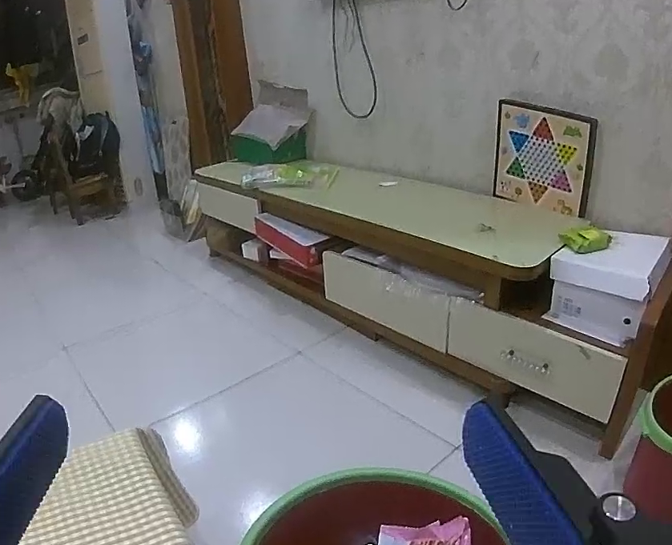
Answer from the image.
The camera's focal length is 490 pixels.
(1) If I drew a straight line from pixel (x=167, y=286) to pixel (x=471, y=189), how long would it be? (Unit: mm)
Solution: 1236
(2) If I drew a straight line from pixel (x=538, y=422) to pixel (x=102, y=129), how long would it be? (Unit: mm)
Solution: 2834
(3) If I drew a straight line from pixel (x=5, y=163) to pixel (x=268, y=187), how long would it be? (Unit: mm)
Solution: 3477
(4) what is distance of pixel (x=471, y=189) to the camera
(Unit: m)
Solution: 1.492
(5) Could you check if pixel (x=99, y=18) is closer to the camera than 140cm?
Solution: Nope.
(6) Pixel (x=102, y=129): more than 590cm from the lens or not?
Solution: Nope.
